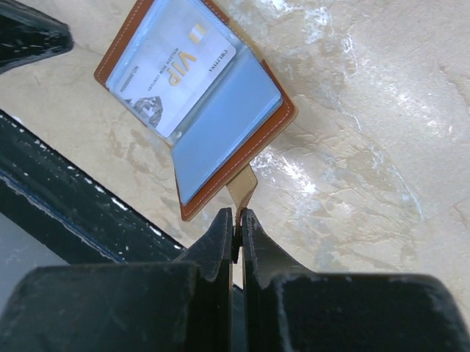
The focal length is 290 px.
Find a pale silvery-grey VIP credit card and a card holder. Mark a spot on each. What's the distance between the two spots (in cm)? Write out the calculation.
Pale silvery-grey VIP credit card: at (183, 53), depth: about 19.6 cm
Card holder: at (240, 109), depth: about 17.2 cm
Offset across the image: about 5.9 cm
Depth offset = 19.6 - 17.2 = 2.4 cm
Distance = sqrt(offset across the image^2 + depth offset^2) = sqrt(5.9^2 + 2.4^2) = 6.4 cm
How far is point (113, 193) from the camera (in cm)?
27.3
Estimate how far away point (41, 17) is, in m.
0.122
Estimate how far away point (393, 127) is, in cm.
19.2
